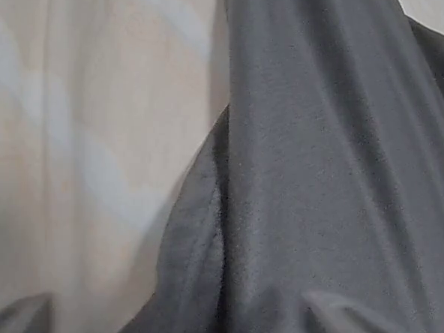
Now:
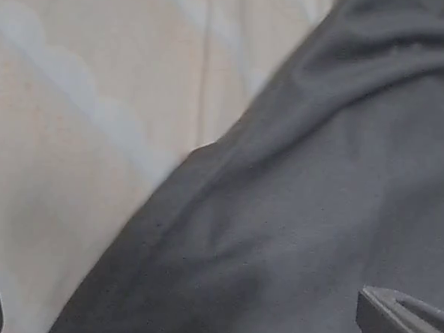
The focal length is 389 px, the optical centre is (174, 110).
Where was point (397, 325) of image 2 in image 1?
on the gripper
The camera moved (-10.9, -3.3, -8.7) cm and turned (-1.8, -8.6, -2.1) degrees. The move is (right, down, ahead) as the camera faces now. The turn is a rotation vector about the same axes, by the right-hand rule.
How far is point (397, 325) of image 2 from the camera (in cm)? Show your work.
Same point in image 1: it moves with the camera, so can't triangulate
Depth by eye ≈ 7.2 cm
